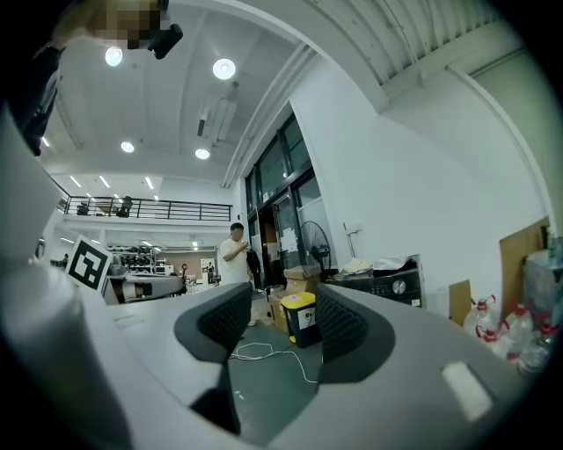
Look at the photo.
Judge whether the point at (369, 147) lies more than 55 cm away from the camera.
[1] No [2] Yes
2

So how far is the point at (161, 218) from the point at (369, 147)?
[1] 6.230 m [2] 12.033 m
1

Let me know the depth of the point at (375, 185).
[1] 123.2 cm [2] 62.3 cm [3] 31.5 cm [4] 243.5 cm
1

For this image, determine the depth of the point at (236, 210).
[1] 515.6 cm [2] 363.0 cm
1

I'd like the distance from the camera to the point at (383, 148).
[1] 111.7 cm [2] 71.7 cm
1

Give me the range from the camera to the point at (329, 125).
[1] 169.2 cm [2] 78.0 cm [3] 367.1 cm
1

